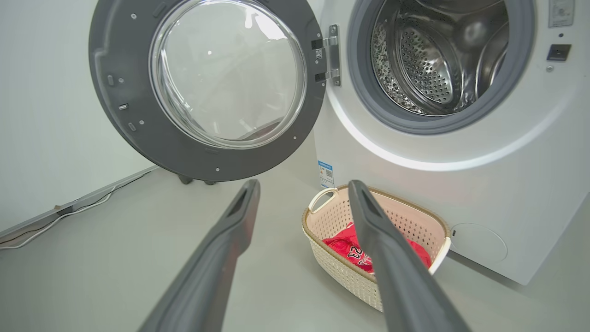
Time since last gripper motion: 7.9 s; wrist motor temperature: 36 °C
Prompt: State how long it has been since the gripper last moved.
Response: 7.9 seconds

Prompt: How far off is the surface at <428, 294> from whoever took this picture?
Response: 61 millimeters

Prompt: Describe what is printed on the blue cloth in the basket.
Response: The cloth in the basket is red, not blue, and it has a dark and white print on it.

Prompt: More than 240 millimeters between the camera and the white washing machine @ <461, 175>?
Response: yes

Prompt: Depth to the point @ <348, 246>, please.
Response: 503 millimeters

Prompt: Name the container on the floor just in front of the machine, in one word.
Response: Basket

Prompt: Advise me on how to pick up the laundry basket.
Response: Grip it firmly by its rim or handles and keep it level so nothing falls out.

